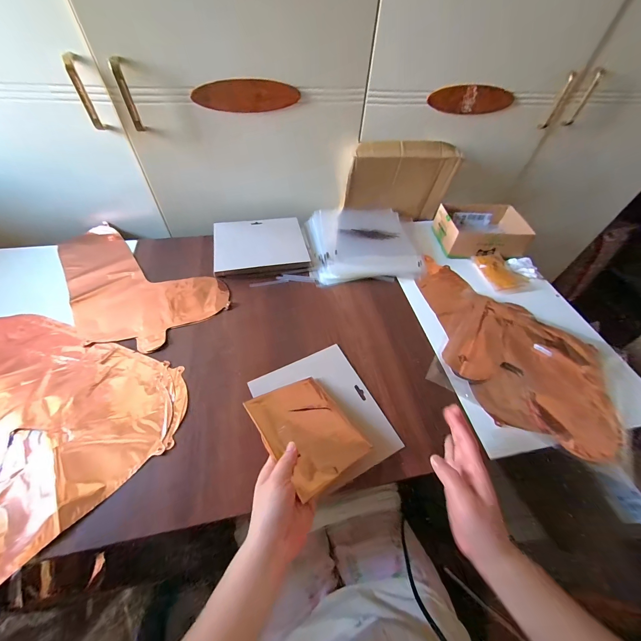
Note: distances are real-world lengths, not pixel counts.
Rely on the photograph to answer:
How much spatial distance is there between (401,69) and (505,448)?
122.3cm

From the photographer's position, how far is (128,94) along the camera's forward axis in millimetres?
479

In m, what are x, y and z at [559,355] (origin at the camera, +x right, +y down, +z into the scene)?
(0.428, 0.063, 0.504)

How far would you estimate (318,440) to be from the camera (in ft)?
1.205

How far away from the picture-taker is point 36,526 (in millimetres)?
321

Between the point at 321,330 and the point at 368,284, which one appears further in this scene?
the point at 368,284

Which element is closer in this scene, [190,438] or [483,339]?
[190,438]

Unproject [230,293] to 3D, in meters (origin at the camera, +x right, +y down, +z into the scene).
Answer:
(-0.181, -0.055, 0.564)

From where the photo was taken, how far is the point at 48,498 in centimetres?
33.8

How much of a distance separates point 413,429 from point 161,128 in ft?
2.308

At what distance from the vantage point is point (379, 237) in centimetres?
67.6

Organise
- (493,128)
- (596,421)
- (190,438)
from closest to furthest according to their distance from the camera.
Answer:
(190,438)
(596,421)
(493,128)

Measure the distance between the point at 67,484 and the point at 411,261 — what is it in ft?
2.219

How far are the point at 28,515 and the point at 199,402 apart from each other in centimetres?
21.3

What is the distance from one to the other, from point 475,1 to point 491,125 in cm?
33.9

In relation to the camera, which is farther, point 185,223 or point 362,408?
point 185,223

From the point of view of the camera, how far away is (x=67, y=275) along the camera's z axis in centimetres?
57.9

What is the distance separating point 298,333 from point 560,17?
88.7 cm

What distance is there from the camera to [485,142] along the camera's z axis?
826mm

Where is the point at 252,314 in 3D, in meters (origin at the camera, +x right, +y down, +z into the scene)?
(-0.130, -0.011, 0.536)

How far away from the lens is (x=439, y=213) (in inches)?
27.66

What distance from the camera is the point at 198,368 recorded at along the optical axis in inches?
18.14

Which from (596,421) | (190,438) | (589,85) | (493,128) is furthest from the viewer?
(493,128)
